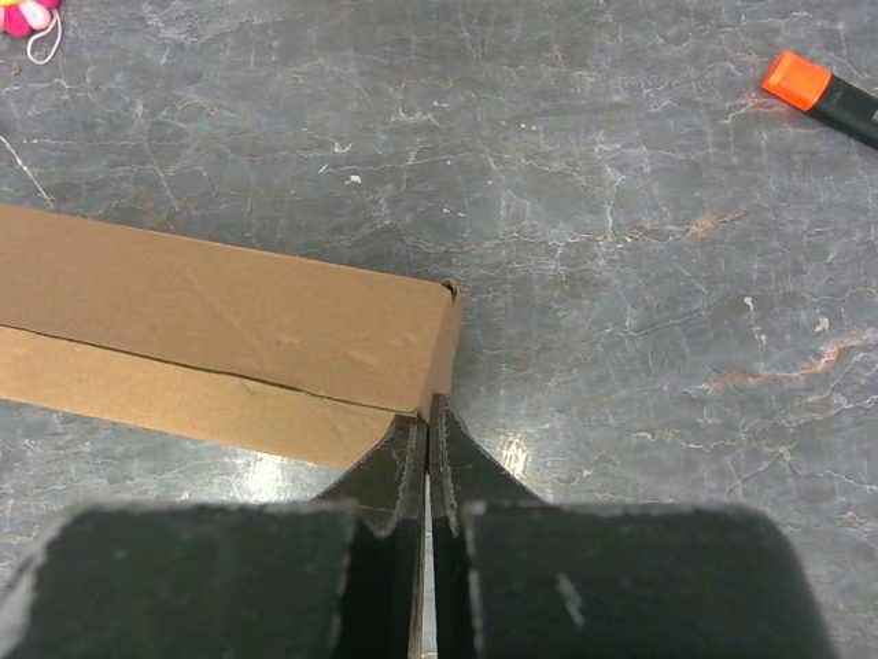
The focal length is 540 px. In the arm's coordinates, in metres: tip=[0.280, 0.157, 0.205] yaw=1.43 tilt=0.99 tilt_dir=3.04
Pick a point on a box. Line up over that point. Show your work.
Box: pixel (261, 350)
Where the gripper would land: (450, 402)
Gap right in the picture ≈ -0.045 m
Gap up in the picture ≈ 0.015 m
Picture right, in the arm's axes = (cos(yaw), sin(yaw)) = (cos(1.43), sin(1.43)) = (0.140, 0.990)
Picture up, in the arm's axes = (-sin(yaw), cos(yaw)) = (-0.990, 0.140)
Move = gap right × picture right + gap up × picture up = -0.045 × (0.140, 0.990) + 0.015 × (-0.990, 0.140) = (-0.021, -0.042) m
Goal = tip + move = (0.280, 0.157) + (-0.021, -0.042) = (0.259, 0.115) m
Distance to move = √((-0.021)² + (-0.042)²) = 0.047 m
Lined up before the move (within 0.02 m)? 0.047 ≥ 0.02, so no
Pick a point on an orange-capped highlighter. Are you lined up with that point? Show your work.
Orange-capped highlighter: pixel (797, 81)
Where the gripper would land: (450, 402)
Gap right in the picture ≈ 0.222 m
Gap up in the picture ≈ 0.199 m
Picture right, in the arm's axes = (cos(yaw), sin(yaw)) = (cos(1.43), sin(1.43)) = (0.140, 0.990)
Picture up, in the arm's axes = (-sin(yaw), cos(yaw)) = (-0.990, 0.140)
Move = gap right × picture right + gap up × picture up = 0.222 × (0.140, 0.990) + 0.199 × (-0.990, 0.140) = (-0.166, 0.248) m
Goal = tip + move = (0.280, 0.157) + (-0.166, 0.248) = (0.114, 0.405) m
Distance to move = √((-0.166)² + 0.248²) = 0.298 m
Lined up (within 0.02 m)? 0.298 ≥ 0.02, so no
